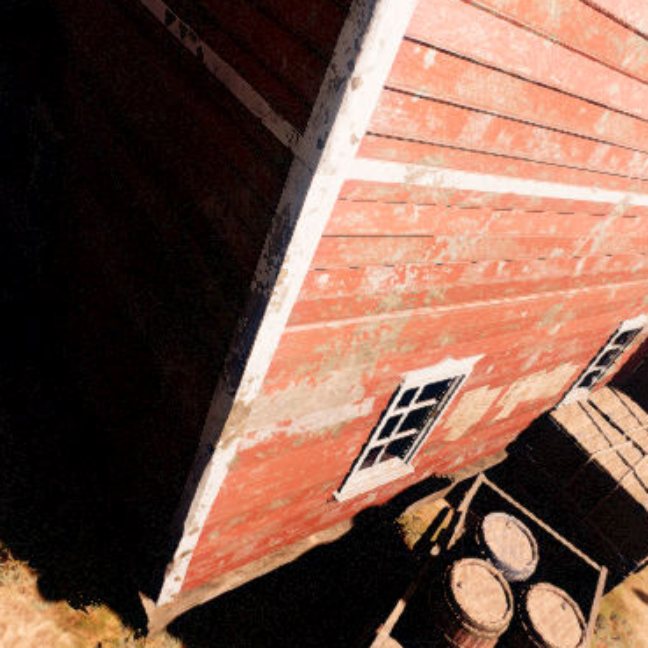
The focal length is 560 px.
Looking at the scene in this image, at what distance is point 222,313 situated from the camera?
133 inches

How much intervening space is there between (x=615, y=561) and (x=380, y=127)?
690 cm

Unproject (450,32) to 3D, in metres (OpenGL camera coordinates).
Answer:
(0.56, 1.28, -2.41)

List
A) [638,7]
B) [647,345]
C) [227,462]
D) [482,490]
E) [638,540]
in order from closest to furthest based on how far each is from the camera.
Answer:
1. [638,7]
2. [227,462]
3. [482,490]
4. [638,540]
5. [647,345]

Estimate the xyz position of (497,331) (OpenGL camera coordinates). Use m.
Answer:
(1.56, -0.06, -4.87)

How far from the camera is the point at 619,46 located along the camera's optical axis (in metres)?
3.09

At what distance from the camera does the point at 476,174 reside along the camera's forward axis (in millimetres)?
3179

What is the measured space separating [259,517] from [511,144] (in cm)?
346

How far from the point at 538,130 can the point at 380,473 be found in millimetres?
3618

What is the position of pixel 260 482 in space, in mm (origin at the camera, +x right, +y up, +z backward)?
(-455, -1196, -4347)

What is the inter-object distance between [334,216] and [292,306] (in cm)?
56

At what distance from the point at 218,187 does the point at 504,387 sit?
13.3 feet

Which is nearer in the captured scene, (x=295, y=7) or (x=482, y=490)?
(x=295, y=7)

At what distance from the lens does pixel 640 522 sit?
22.0 ft

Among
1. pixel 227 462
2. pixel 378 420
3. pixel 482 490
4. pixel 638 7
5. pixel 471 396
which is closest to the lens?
pixel 638 7

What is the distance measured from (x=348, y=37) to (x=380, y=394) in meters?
2.78

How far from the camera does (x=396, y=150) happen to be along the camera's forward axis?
2727 mm

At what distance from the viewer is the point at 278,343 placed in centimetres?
326

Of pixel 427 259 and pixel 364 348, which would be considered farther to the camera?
pixel 364 348

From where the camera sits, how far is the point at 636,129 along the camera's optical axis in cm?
382

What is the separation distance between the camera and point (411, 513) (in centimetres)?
769

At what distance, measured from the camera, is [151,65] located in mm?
3795

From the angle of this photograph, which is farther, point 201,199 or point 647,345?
point 647,345
